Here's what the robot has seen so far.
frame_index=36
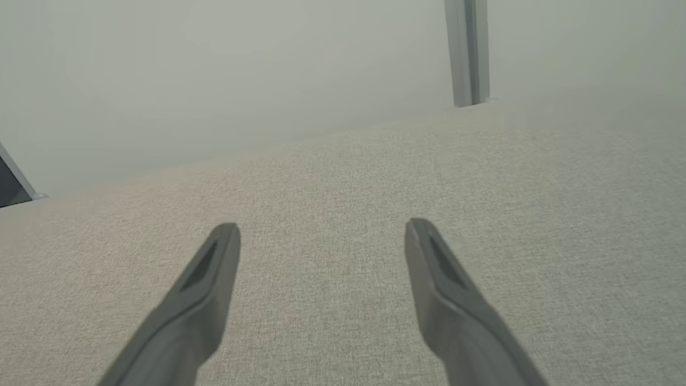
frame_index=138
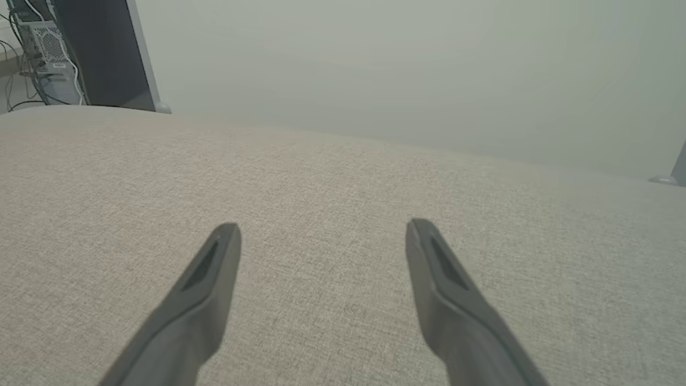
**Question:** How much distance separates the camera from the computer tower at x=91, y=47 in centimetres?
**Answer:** around 118.9 centimetres

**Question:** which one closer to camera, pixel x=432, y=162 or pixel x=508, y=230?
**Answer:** pixel x=508, y=230

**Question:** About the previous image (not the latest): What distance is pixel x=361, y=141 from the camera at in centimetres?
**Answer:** around 46.0 centimetres

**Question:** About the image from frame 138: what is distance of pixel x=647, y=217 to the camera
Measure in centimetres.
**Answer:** around 29.7 centimetres

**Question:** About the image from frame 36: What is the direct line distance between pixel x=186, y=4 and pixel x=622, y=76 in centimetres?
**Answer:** around 78.3 centimetres

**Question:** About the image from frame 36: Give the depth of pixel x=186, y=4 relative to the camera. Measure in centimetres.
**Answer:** around 70.3 centimetres

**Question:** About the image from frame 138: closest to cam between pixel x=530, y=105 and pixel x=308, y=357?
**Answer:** pixel x=308, y=357

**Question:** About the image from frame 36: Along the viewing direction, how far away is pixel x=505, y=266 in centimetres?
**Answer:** around 26.4 centimetres

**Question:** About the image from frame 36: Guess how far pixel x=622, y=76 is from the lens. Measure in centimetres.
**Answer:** around 75.5 centimetres

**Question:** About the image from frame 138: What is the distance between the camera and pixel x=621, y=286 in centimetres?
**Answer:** around 23.4 centimetres

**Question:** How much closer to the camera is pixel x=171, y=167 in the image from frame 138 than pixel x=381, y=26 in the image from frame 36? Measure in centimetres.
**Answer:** 36.0 centimetres

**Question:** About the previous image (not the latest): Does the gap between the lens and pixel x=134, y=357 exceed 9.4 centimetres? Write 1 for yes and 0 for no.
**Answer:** 0

